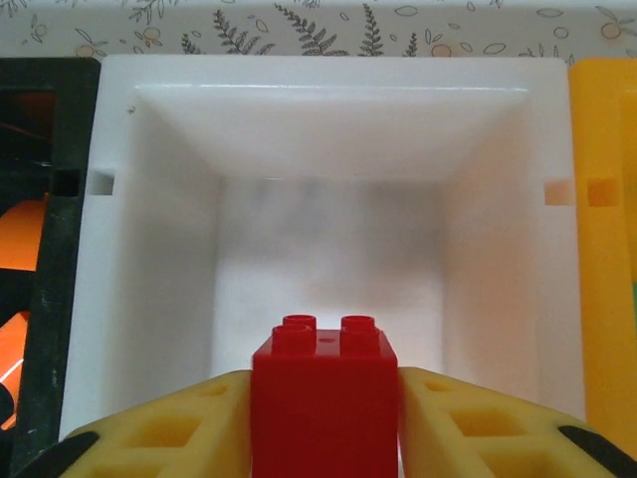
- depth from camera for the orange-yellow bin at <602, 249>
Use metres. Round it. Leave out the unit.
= 0.09
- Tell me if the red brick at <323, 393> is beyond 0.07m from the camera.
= Yes.
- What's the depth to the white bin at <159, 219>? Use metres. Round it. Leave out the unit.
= 0.12
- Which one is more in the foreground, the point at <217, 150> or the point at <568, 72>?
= point at <568, 72>
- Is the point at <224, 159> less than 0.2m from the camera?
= Yes.
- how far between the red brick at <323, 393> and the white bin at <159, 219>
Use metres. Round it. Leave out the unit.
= 0.07
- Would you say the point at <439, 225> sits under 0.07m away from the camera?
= No.
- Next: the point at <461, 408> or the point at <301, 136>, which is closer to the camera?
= point at <461, 408>
